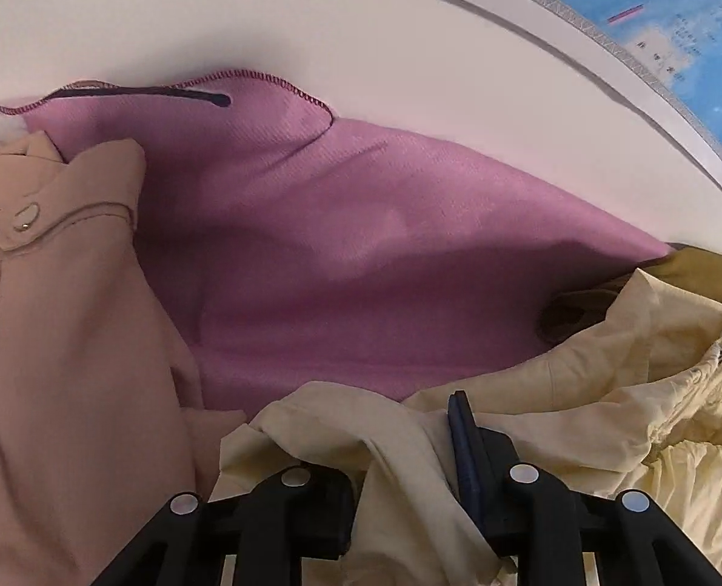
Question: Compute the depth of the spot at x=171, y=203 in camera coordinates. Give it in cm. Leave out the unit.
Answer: 15.3

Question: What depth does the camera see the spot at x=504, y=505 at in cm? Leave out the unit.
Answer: 6.6

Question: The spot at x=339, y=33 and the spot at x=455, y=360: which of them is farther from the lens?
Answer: spot at x=455, y=360

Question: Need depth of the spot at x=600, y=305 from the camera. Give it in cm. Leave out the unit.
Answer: 20.7

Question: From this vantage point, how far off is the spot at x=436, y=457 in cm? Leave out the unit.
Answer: 8.2

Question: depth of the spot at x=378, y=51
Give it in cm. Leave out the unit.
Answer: 12.4

